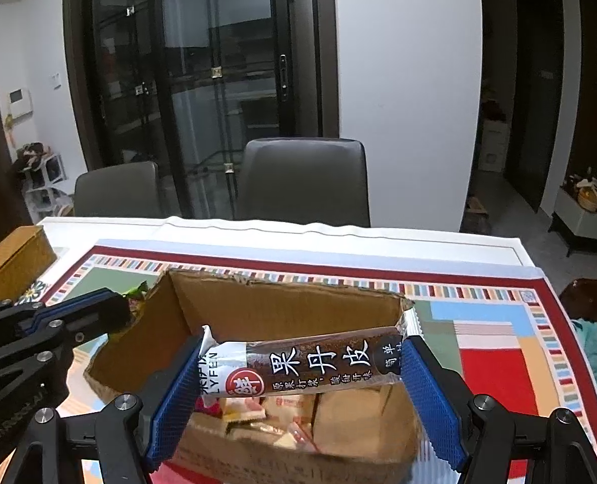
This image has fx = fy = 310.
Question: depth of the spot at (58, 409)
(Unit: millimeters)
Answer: 277

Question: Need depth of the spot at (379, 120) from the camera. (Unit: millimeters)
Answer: 1173

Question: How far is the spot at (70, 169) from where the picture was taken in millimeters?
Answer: 1644

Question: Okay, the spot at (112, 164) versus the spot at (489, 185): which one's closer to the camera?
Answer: spot at (112, 164)

